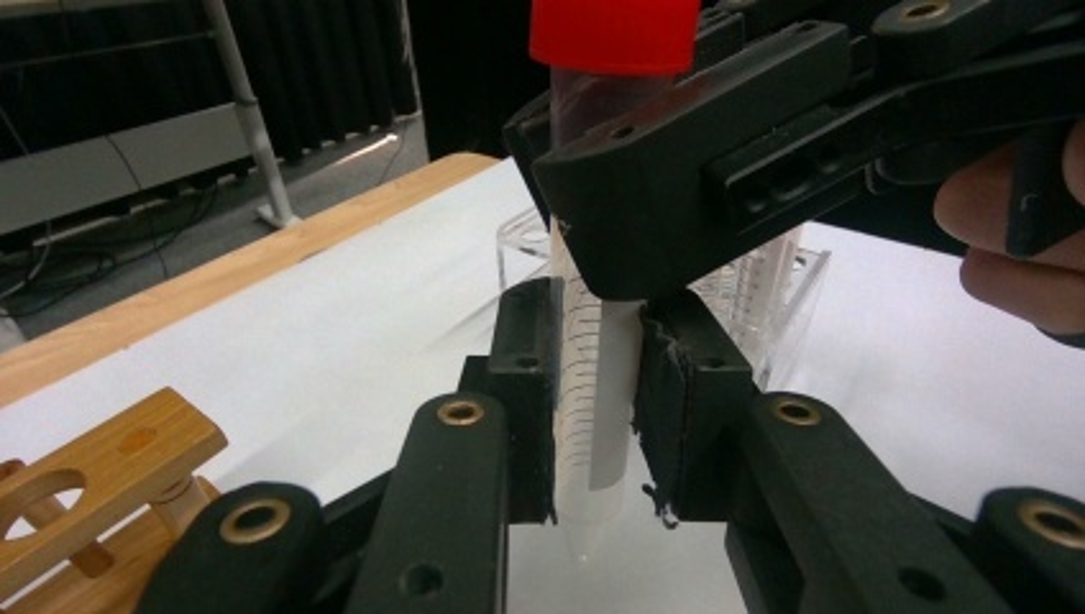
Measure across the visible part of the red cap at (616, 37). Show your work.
True span: about 2.0 cm
Endpoints: (530, 37), (694, 37)
Apparent span = 694 - 530 = 164 px
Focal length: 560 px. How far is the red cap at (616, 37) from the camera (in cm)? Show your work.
Distance = focal length * true span / apparent span = 560 * 2.0 / 164 = 6.8 cm
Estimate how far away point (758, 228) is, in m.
0.08
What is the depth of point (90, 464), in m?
0.17
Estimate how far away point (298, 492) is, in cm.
6.3
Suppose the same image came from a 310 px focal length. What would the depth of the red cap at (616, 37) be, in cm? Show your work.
Distance = focal length * true span / apparent span = 310 * 2.0 / 164 = 3.8 cm
